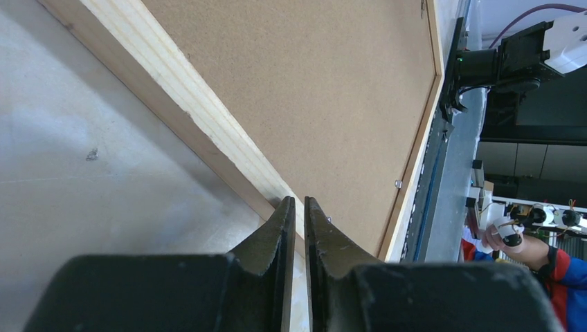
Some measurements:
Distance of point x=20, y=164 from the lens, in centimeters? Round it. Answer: 8 centimeters
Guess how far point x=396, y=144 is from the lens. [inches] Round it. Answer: 12 inches
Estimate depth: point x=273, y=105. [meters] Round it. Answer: 0.16 meters
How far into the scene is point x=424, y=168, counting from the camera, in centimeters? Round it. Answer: 46 centimeters
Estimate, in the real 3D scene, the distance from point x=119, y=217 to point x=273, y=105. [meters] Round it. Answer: 0.09 meters
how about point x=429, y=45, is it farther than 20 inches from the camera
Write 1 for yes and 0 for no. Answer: 0
